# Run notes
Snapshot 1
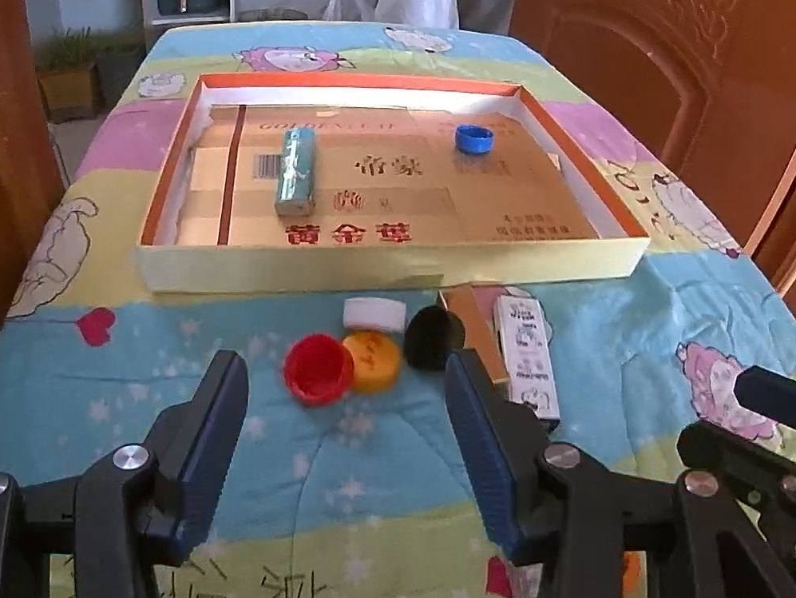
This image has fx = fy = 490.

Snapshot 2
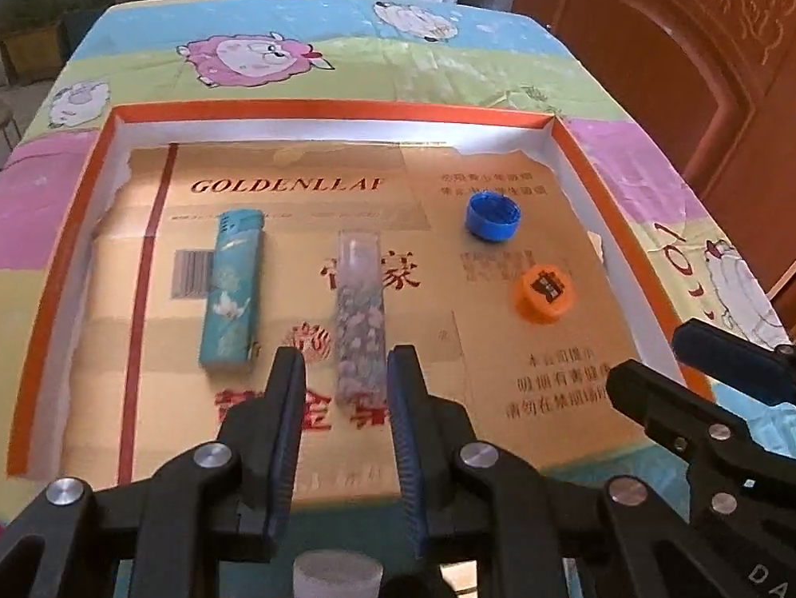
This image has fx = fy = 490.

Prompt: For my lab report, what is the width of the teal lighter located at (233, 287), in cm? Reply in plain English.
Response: I'd say 2.3 cm.

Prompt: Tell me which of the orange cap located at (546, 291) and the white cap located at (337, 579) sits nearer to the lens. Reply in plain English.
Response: The white cap is closer to the camera.

